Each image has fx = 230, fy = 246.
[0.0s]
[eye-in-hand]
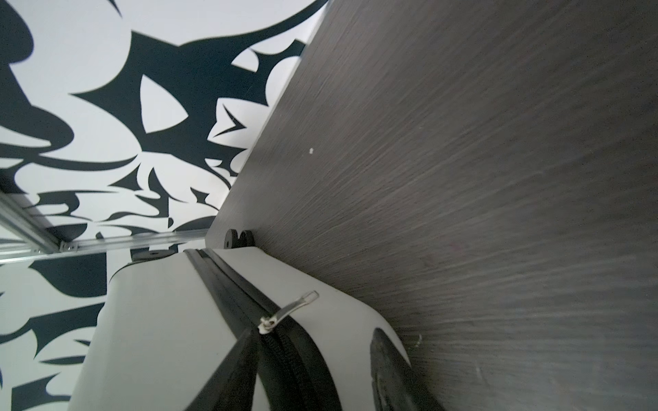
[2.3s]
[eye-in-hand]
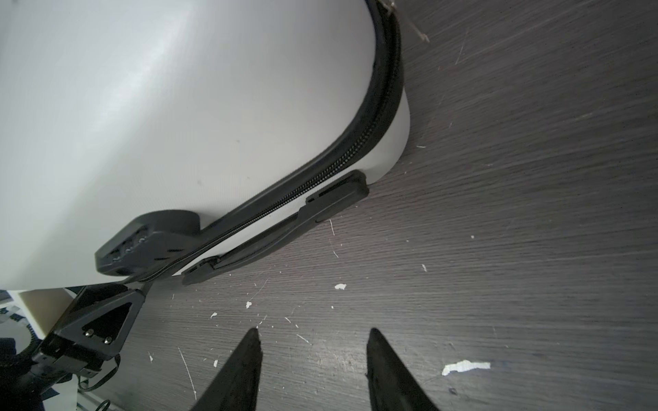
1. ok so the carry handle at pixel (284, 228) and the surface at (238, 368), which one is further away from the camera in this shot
the carry handle at pixel (284, 228)
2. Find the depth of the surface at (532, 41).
approx. 16.8 centimeters
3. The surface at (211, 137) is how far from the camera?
approx. 8.7 centimeters
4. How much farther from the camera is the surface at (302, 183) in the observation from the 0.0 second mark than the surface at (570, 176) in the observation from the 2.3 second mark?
15.5 centimeters
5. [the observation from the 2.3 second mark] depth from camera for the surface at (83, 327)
approx. 25.4 centimeters
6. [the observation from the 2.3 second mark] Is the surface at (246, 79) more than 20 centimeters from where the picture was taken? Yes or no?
no
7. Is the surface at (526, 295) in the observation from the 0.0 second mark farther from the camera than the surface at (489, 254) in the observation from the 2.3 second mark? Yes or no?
no
